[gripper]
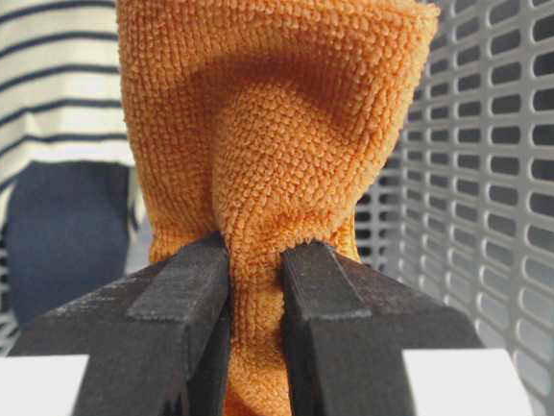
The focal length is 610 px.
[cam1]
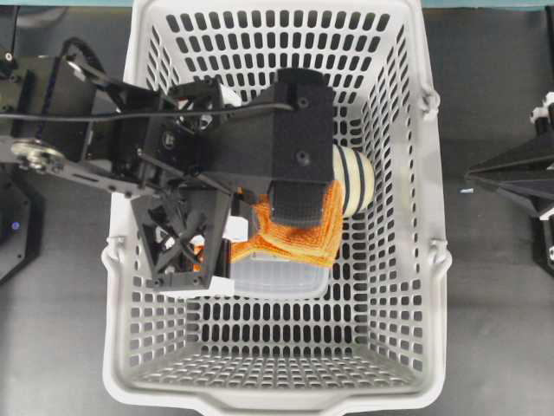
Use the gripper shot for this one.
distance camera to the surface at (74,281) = 14 inches
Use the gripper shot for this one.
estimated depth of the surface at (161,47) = 5 inches
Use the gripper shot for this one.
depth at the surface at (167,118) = 6 inches
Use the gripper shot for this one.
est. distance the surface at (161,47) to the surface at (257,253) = 2 inches
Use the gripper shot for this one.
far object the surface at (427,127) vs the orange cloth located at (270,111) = the surface at (427,127)
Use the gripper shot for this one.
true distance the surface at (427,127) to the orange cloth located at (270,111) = 12 inches
